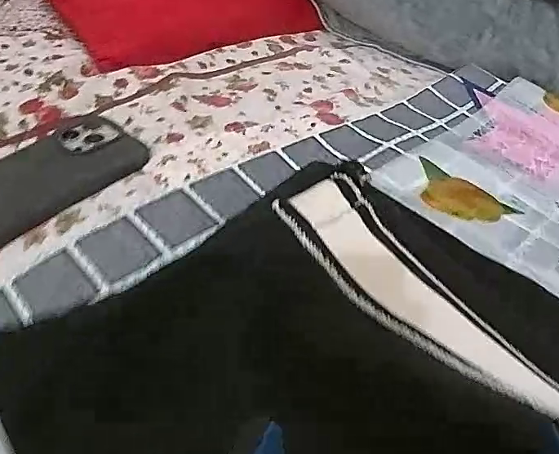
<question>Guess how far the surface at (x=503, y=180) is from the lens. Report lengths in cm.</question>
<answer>about 35.5 cm</answer>
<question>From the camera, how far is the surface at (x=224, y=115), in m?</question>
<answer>about 0.376 m</answer>
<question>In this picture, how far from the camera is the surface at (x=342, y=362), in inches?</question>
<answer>about 7.5 in</answer>
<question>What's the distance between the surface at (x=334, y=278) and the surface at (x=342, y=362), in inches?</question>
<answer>about 1.7 in</answer>
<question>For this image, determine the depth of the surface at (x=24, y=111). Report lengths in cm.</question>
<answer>about 33.9 cm</answer>
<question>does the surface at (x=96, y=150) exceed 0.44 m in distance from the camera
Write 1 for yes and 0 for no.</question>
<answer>0</answer>
